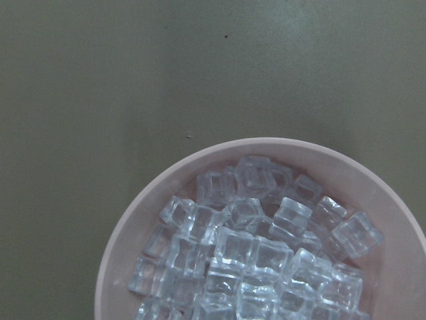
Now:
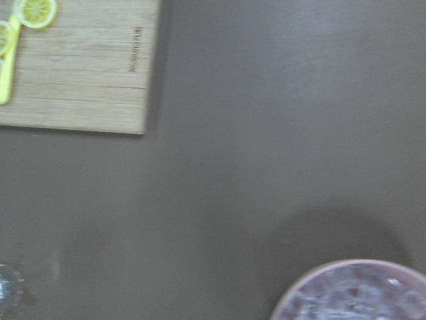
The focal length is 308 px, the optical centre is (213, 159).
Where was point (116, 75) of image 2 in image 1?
out of view
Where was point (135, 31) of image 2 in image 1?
out of view
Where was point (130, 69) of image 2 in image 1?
out of view
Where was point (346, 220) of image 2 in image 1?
[278, 116]
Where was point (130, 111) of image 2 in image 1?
out of view
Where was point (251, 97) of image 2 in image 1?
out of view
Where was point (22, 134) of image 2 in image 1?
out of view
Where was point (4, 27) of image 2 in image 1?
out of view
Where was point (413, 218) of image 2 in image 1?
[371, 127]
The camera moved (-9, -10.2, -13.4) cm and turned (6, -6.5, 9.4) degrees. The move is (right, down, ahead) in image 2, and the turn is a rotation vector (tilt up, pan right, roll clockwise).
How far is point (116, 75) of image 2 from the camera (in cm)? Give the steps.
Match in image 1: out of view, so can't triangulate
Estimated depth ≈ 44.7 cm
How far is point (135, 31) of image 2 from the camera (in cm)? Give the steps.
Match in image 1: out of view, so can't triangulate
Estimated depth ≈ 45.0 cm
